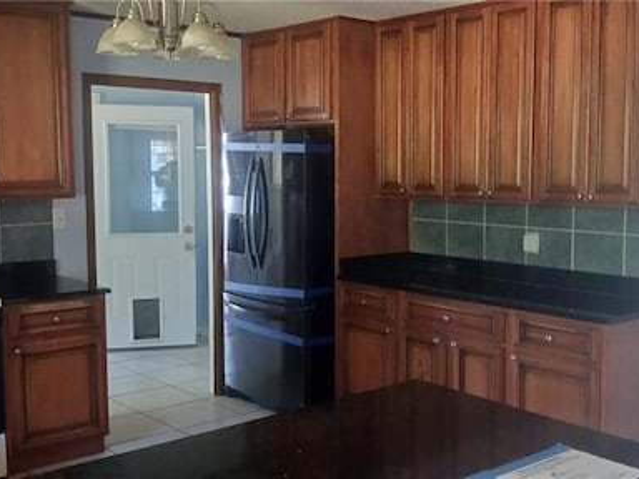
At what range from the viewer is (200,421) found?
14.6 feet

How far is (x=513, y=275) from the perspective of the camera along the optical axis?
406 cm

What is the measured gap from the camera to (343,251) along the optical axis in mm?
4393

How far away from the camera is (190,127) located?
19.5ft

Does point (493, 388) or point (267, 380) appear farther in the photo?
point (267, 380)

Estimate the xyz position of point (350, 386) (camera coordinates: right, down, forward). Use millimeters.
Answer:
(166, 791, 4325)

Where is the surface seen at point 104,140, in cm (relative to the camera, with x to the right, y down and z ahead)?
(-153, -70, 579)

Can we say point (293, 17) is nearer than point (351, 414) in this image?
No

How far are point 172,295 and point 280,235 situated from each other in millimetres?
1980

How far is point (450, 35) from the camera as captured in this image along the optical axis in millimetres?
3963

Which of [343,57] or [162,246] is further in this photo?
[162,246]

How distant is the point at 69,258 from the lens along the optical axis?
169 inches

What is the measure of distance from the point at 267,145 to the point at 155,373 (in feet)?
6.39

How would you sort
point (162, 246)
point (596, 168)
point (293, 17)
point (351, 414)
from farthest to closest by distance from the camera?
point (162, 246) → point (293, 17) → point (596, 168) → point (351, 414)

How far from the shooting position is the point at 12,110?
3.85 meters

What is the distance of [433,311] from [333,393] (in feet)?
2.98

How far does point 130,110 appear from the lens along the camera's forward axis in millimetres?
5783

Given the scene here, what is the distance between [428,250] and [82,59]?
2.14m

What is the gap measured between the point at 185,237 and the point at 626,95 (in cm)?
363

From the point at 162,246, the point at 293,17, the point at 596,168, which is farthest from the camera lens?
the point at 162,246

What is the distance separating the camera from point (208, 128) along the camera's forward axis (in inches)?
191

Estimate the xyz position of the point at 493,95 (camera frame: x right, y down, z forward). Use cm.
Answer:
(82, -68, 378)

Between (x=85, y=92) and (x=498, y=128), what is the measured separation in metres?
2.18
